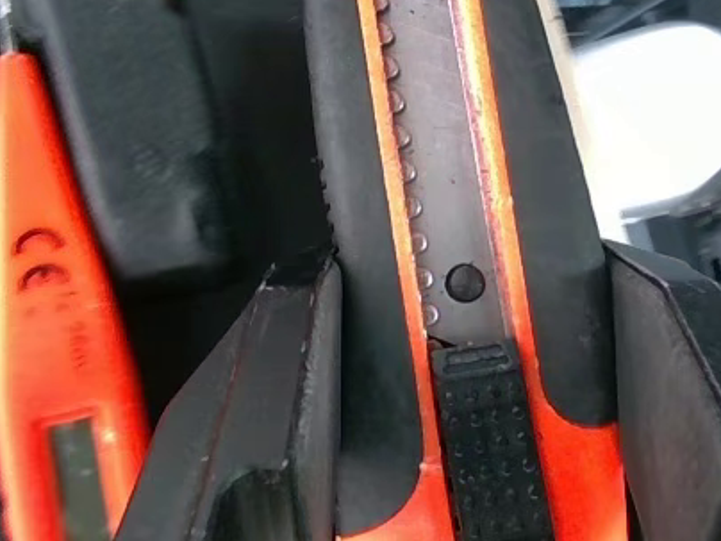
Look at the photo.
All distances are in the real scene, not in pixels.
The estimated distance from point (131, 391) to point (468, 404) is 4.2 cm.
The estimated distance from point (24, 406) to point (79, 225) is 2.4 cm.
The estimated distance from point (677, 449) to point (400, 470) is 3.3 cm.
Looking through the camera, point (79, 225) is about 9.5 cm away.
Of point (393, 332) and point (677, 449), the shallower in depth is point (677, 449).
The depth of point (24, 406) is 8.7 cm.
The camera sees point (131, 391) at a depth of 8.9 cm.
